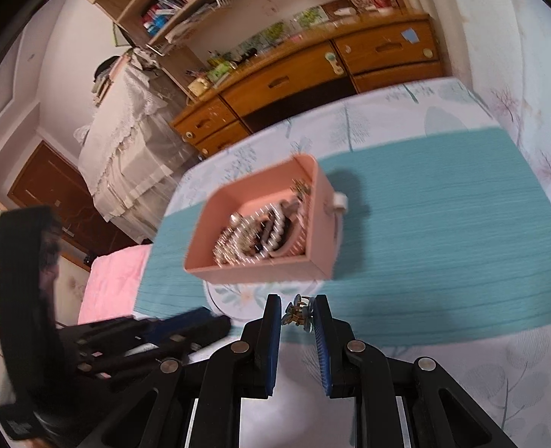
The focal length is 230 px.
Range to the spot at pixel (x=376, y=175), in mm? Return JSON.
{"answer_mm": 237}

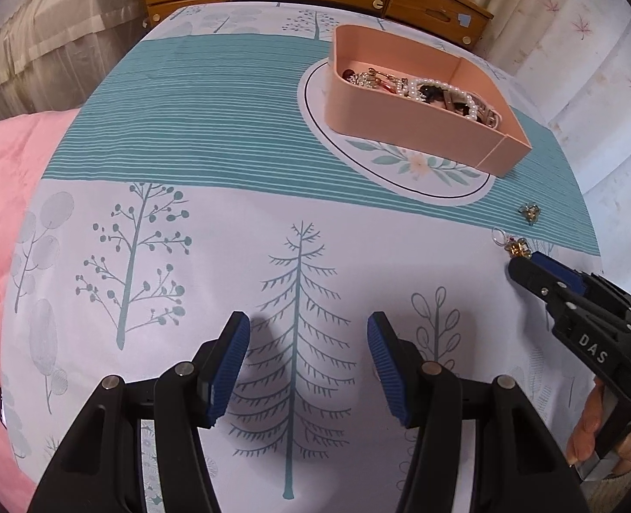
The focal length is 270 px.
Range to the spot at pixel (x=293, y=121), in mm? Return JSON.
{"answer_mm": 183}

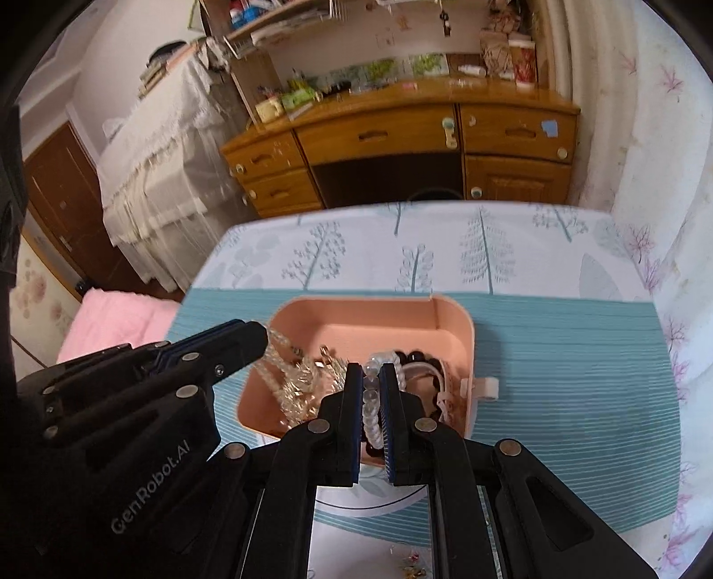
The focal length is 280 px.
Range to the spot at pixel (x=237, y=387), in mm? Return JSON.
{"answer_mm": 262}

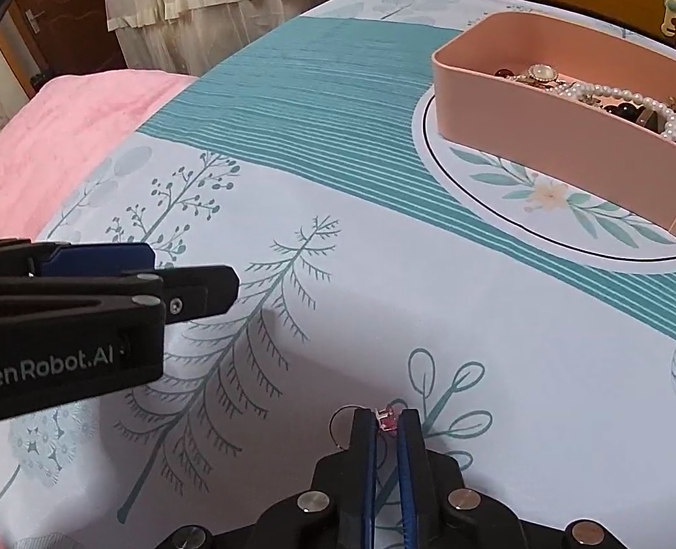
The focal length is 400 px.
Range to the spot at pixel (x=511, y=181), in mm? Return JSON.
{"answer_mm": 180}

